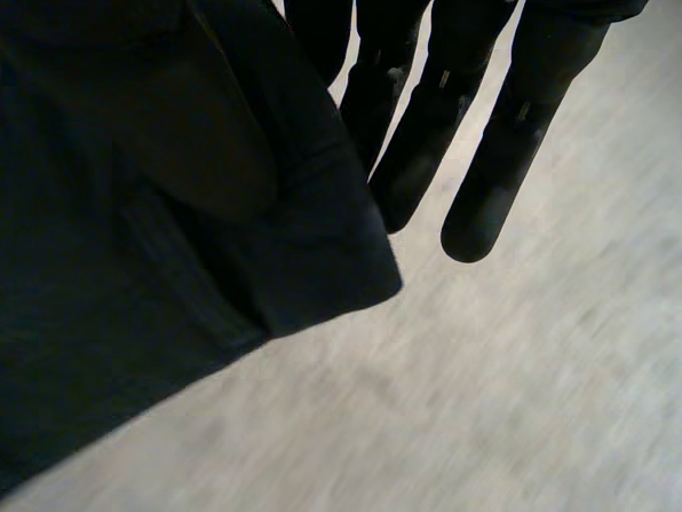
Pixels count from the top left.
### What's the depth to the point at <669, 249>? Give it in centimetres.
64.3 centimetres

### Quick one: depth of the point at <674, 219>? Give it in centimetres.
66.0 centimetres

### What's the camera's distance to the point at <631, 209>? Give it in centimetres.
65.3 centimetres

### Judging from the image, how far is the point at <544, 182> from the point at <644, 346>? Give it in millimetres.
249 millimetres

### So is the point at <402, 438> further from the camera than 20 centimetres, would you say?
yes

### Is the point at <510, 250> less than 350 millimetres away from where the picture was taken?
no

